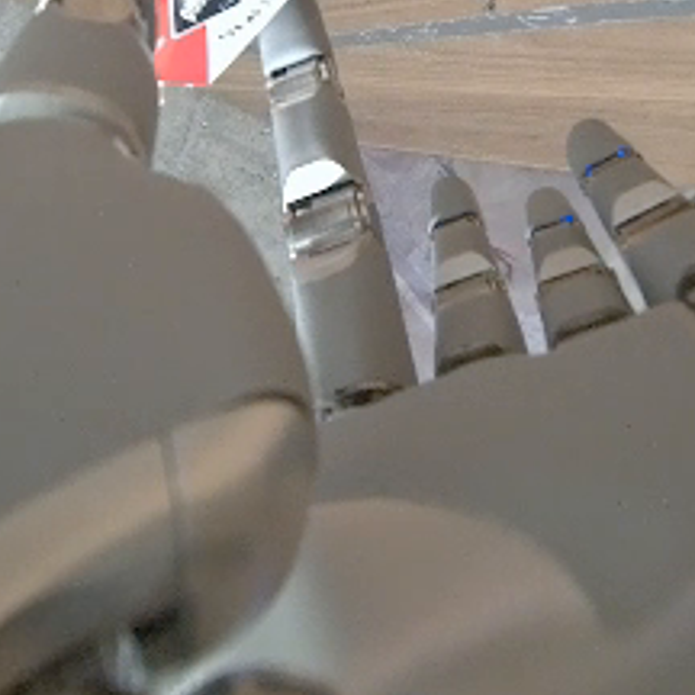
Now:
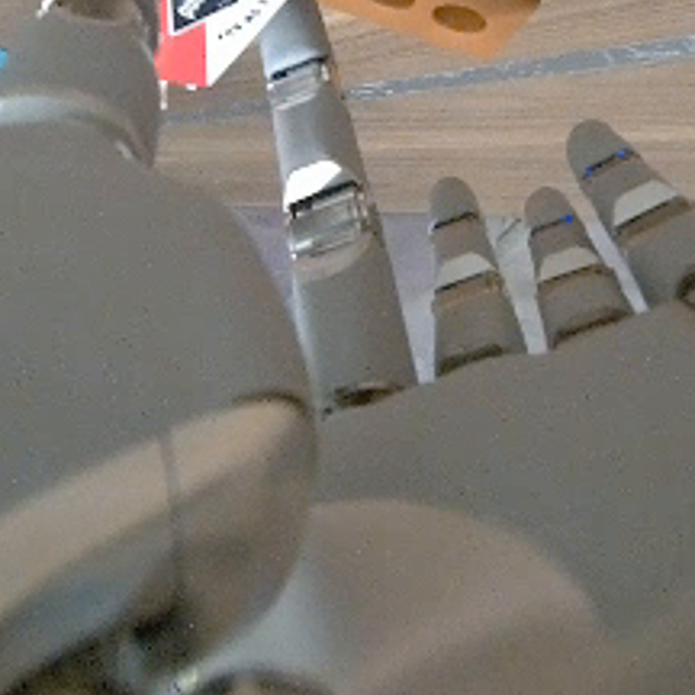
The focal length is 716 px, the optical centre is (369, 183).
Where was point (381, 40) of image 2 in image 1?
out of view
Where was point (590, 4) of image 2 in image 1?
out of view
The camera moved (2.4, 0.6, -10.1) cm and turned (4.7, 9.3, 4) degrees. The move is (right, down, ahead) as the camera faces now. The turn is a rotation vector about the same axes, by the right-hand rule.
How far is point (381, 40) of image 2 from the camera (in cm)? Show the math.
Match in image 1: out of view, so can't triangulate
Depth by eye ≈ 39.3 cm
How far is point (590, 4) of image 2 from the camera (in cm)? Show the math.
Match in image 1: out of view, so can't triangulate
Depth by eye ≈ 31.1 cm
